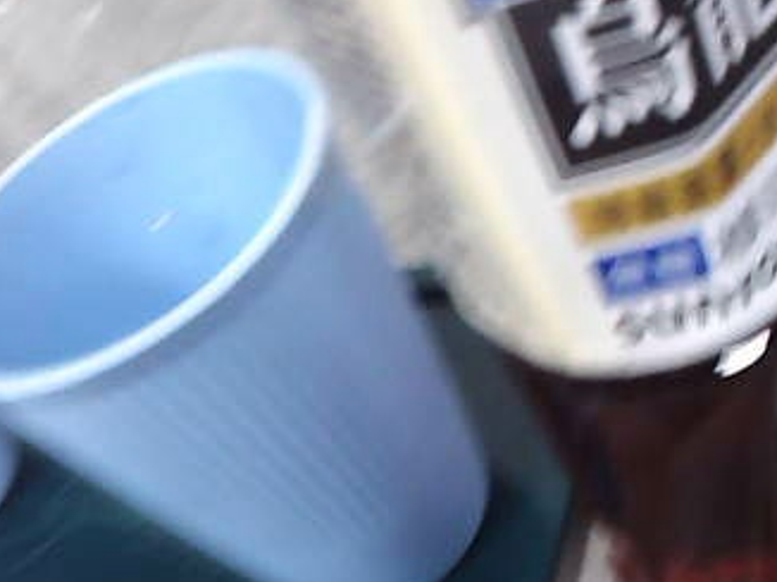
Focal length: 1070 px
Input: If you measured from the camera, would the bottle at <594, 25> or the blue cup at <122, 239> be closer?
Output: the bottle
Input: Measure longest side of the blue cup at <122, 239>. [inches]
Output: approximately 4.4in
